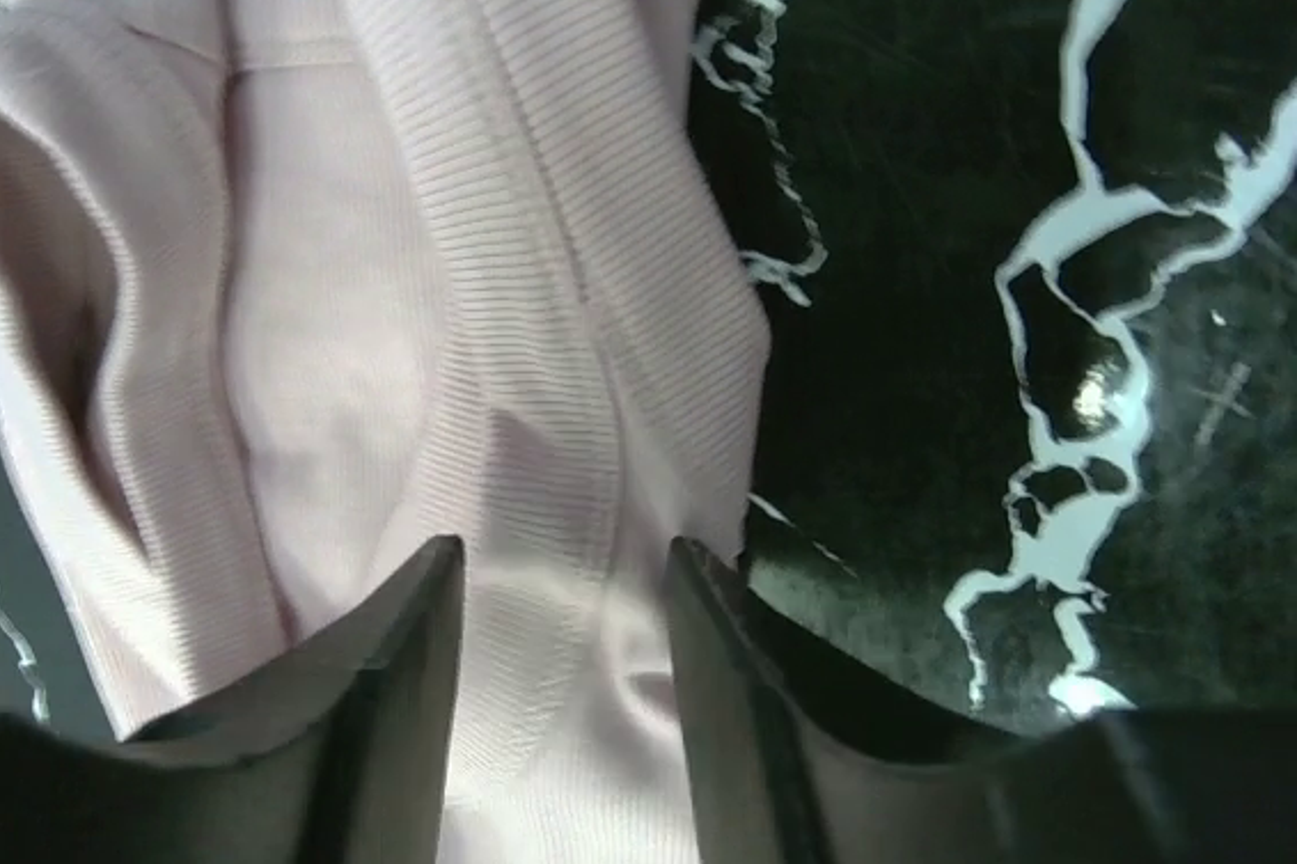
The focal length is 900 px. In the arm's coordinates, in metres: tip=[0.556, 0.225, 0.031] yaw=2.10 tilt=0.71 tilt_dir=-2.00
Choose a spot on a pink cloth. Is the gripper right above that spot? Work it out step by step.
Pink cloth: at (321, 205)
Where the gripper would land: (562, 555)
Offset right in the picture ≈ -0.049 m
Offset up in the picture ≈ 0.055 m
Picture right, in the arm's axes = (cos(yaw), sin(yaw)) = (cos(2.10), sin(2.10)) = (-0.505, 0.863)
Picture up, in the arm's axes = (-sin(yaw), cos(yaw)) = (-0.863, -0.505)
Move = offset right × picture right + offset up × picture up = -0.049 × (-0.505, 0.863) + 0.055 × (-0.863, -0.505) = (-0.023, -0.070) m
Target = tip + move = (0.556, 0.225) + (-0.023, -0.070) = (0.533, 0.155) m
Length of the move = √((-0.023)² + (-0.070)²) = 0.074 m
Lined up (within 0.02 m)? 0.074 ≥ 0.02, so no
